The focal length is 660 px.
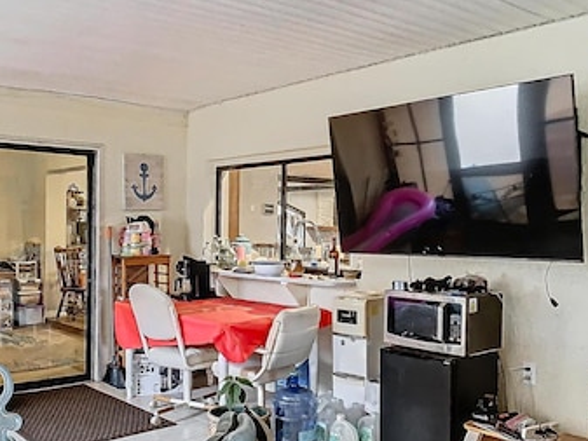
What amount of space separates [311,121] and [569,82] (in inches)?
87.5

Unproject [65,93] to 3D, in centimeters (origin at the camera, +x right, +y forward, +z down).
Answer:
(-194, 546, -108)

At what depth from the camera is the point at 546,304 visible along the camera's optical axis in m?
3.83

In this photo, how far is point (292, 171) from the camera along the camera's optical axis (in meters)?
5.49

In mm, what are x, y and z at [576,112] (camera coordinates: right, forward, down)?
(1347, 3373, -516)

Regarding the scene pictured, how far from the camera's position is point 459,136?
3.62m

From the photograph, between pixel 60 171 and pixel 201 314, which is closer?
pixel 201 314

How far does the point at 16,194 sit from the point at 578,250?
4435 mm

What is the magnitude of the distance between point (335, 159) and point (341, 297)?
0.91 metres

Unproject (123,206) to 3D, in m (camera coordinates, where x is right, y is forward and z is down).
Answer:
(-1.56, 5.90, -0.13)

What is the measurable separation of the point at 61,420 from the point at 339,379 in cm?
202

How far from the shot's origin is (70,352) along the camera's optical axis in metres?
5.86

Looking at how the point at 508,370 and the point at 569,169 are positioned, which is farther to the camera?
the point at 508,370

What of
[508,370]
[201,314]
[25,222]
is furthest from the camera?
[25,222]

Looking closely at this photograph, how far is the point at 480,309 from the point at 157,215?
3.39 m

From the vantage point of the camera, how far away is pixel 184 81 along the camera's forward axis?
5.05 m

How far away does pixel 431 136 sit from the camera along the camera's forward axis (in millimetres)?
3733

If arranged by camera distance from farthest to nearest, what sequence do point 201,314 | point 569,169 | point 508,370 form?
point 201,314 → point 508,370 → point 569,169

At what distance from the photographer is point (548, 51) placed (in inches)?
151

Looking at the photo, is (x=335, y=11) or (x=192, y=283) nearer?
(x=335, y=11)

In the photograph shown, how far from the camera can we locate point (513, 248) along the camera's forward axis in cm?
355

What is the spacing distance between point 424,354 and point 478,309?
0.40 m

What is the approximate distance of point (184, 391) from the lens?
4866 mm
